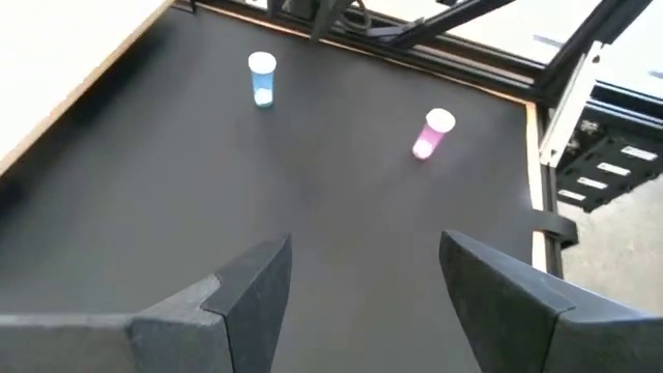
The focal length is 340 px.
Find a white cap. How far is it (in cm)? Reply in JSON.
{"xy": [261, 58], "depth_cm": 36.3}
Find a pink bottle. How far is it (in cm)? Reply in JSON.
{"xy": [440, 120], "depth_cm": 35.9}
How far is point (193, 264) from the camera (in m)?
0.308
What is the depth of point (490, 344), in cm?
7.7
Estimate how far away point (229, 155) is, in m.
0.372
